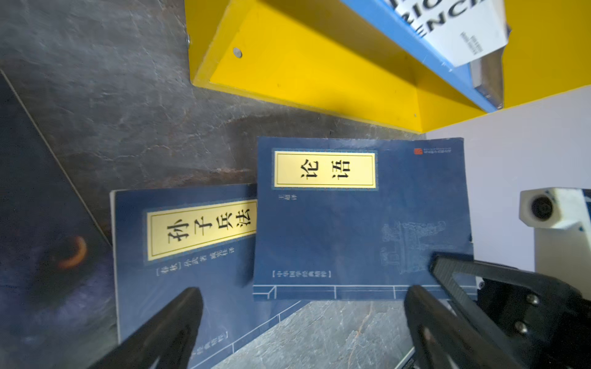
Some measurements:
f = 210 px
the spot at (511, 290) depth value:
165 millimeters
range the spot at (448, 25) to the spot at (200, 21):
192 millimeters
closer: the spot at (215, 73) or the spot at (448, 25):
The spot at (448, 25)
